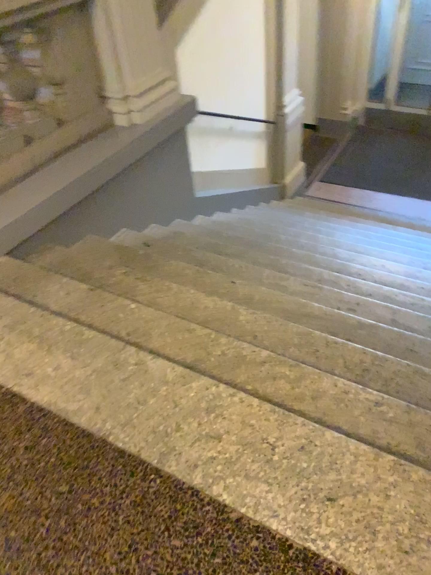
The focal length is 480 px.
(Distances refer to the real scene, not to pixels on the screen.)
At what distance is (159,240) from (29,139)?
3.64 ft

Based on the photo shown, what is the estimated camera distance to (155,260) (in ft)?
9.93

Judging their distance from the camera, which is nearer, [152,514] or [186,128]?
[152,514]

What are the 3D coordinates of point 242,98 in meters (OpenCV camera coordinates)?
(0.28, -1.80, 4.70)

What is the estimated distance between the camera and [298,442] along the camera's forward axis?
146 centimetres

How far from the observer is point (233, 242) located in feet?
12.3

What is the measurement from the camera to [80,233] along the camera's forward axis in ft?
10.3

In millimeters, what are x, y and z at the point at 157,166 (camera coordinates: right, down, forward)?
(-452, -906, 3744)

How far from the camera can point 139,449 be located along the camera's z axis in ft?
4.88

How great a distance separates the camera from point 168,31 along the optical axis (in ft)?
11.5

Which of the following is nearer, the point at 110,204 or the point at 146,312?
the point at 146,312

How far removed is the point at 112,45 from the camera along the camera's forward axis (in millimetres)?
3256

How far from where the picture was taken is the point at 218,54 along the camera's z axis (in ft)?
13.6

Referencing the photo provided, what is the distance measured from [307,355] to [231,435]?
0.68m

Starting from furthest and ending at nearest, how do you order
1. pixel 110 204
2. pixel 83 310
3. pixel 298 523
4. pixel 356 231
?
pixel 356 231 > pixel 110 204 > pixel 83 310 > pixel 298 523

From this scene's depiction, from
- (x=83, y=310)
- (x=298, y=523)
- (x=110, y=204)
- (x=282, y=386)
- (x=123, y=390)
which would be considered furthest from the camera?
(x=110, y=204)

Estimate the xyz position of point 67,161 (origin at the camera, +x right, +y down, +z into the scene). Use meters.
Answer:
(-0.95, -0.77, 3.06)

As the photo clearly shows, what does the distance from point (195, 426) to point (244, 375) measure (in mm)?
386

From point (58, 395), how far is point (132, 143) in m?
2.07

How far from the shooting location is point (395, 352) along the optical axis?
2186 mm

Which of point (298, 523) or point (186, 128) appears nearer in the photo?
point (298, 523)

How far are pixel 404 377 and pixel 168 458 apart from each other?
1090mm

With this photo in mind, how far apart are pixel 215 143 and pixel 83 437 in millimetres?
3588
